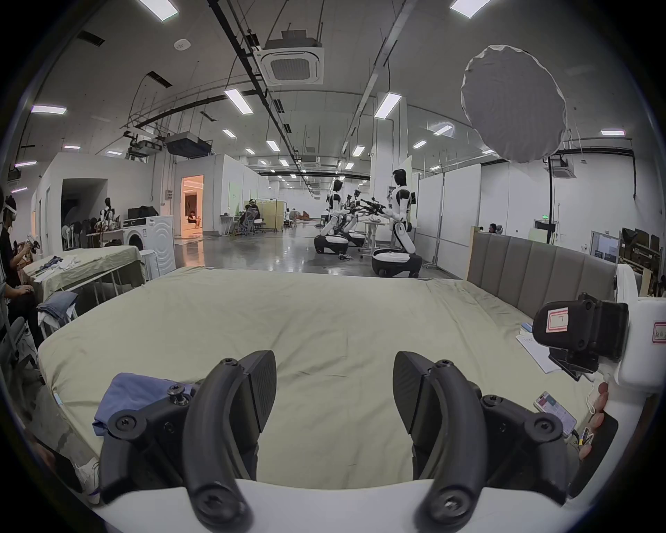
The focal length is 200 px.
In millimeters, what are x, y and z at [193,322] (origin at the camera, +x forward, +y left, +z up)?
(522, 455, -181)

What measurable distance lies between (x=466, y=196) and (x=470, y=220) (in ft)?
1.26

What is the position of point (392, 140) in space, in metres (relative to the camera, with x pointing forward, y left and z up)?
(5.490, -1.980, 4.246)

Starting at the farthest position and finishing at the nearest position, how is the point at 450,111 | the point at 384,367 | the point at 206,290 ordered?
the point at 450,111
the point at 206,290
the point at 384,367

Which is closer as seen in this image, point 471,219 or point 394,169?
point 471,219

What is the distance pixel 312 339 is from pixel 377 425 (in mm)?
304

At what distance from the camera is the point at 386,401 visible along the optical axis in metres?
0.33

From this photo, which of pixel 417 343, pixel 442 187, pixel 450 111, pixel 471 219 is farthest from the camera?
pixel 450 111

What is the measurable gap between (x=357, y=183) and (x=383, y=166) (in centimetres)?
267.0

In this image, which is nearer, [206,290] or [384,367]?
[384,367]

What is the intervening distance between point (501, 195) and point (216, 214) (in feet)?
37.54

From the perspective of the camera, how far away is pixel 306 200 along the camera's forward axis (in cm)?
806.1

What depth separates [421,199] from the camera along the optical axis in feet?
13.04

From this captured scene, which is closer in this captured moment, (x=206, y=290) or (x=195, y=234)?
(x=206, y=290)

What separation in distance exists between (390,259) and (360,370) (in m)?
2.37

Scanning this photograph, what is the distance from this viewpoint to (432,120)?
5762 mm

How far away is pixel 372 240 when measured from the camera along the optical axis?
189.02 inches

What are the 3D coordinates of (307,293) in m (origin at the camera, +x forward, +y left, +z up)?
(0.861, 0.114, -0.115)

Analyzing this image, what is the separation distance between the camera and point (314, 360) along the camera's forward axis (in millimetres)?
441

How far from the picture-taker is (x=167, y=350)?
1.210ft

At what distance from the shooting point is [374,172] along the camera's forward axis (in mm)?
5885

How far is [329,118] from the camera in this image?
6.61 meters

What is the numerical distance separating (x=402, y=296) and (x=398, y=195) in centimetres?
204.0
